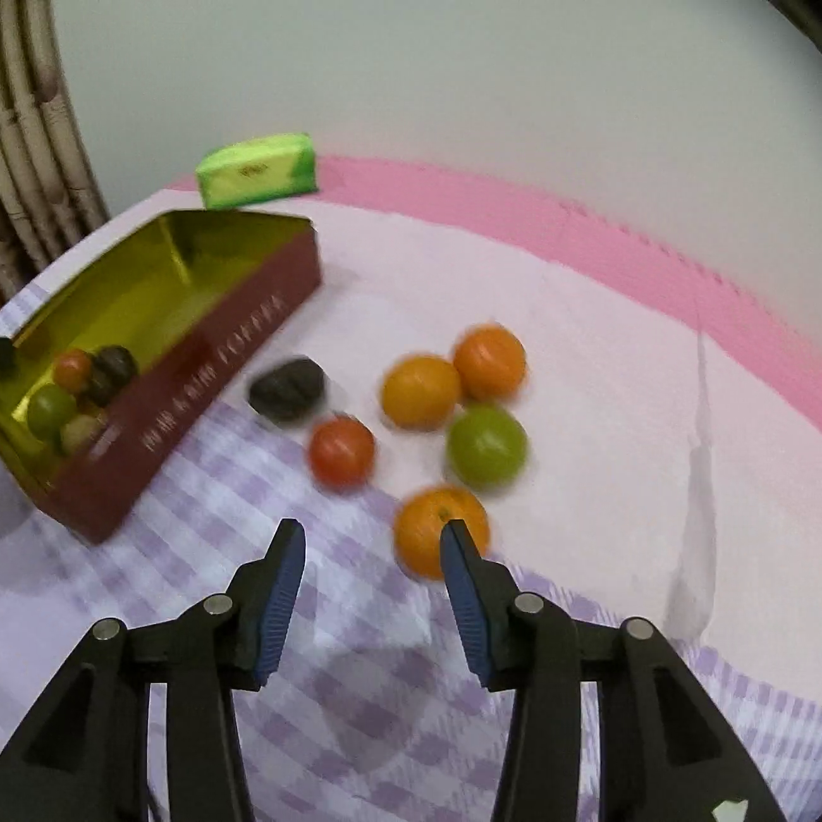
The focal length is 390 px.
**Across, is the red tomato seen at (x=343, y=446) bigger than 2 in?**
Nope.

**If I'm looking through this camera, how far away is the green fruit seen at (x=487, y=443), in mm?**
150 mm.

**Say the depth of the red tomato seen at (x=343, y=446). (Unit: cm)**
15.8 cm.

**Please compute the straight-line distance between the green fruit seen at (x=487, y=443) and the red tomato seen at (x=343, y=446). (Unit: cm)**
5.8 cm.

